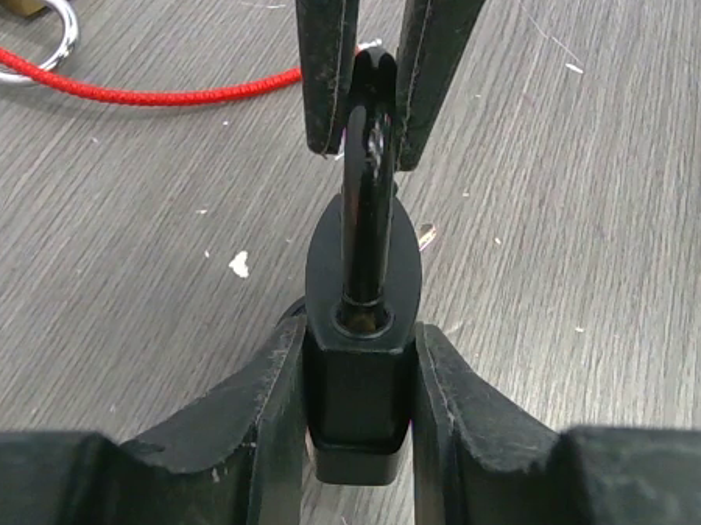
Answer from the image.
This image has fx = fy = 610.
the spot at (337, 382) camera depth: 12 cm
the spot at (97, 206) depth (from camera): 23 cm
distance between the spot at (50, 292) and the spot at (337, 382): 13 cm
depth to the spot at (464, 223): 24 cm
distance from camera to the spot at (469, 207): 24 cm
